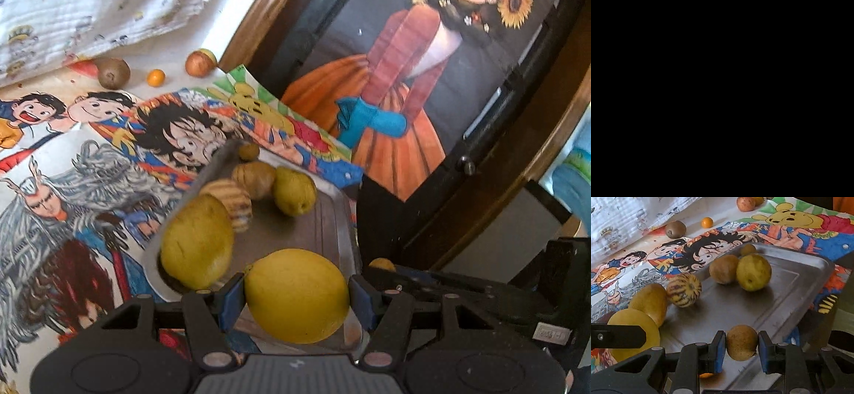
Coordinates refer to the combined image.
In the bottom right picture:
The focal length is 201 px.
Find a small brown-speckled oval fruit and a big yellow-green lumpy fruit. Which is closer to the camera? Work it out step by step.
Small brown-speckled oval fruit: pixel (741, 345), depth ≈ 13.0 cm
Big yellow-green lumpy fruit: pixel (753, 272), depth ≈ 26.6 cm
Compare the depths: 13.0 < 26.6
Closer: small brown-speckled oval fruit
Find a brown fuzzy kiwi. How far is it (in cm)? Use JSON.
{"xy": [676, 229], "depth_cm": 49.8}
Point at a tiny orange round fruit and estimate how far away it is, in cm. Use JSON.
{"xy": [707, 222], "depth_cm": 54.2}
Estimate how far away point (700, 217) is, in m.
0.618
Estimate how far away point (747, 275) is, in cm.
26.9
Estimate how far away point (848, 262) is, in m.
0.298
